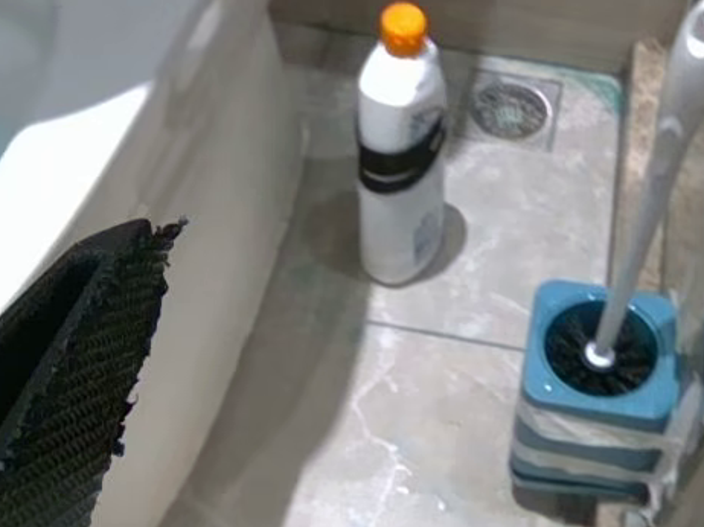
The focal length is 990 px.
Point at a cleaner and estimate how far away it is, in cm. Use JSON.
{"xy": [400, 87], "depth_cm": 70.7}
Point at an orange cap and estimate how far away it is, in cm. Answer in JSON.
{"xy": [406, 26], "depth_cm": 68.4}
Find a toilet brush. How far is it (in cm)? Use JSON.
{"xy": [602, 361], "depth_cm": 64.4}
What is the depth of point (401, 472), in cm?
77.2
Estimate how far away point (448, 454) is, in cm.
78.5
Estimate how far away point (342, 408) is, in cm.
80.0
